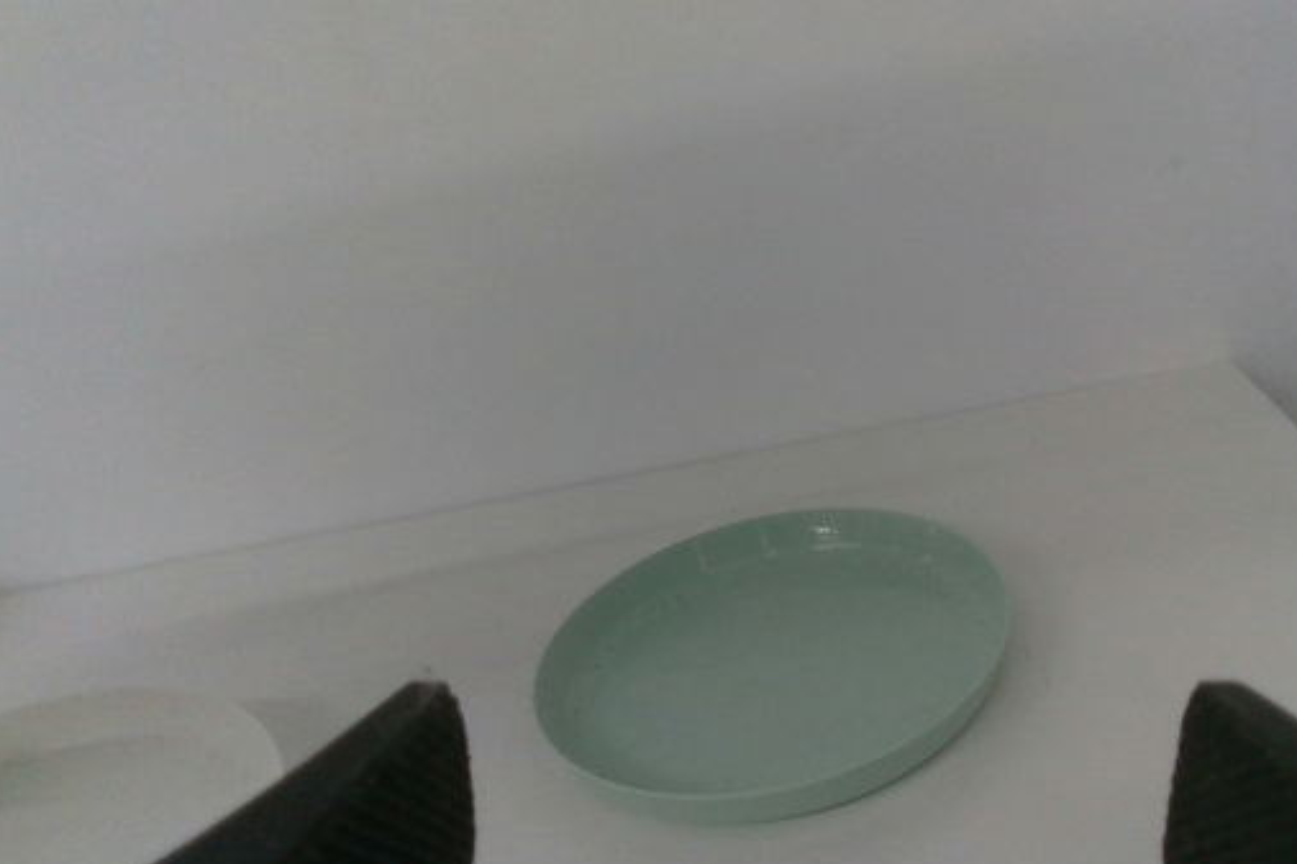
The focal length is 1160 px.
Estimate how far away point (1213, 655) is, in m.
0.409
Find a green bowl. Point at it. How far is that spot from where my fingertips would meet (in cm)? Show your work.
Where the fingertips would meet: at (813, 780), depth ~ 11.9 cm
Green bowl: at (772, 665), depth ~ 45.3 cm
Ahead = object depth - fingertip depth = 45.3 - 11.9 = 33.4 cm
Right of the fingertips ~ 0.5 cm
Down from the fingertips ~ 4.5 cm
Total distance = sqrt(ahead**2 + right**2 + down**2) = sqrt(33.4**2 + 0.5**2 + 4.5**2) = 33.7 cm
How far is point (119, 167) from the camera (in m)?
0.586
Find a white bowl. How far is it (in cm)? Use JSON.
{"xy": [93, 755], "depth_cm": 50.4}
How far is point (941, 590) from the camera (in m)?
0.471
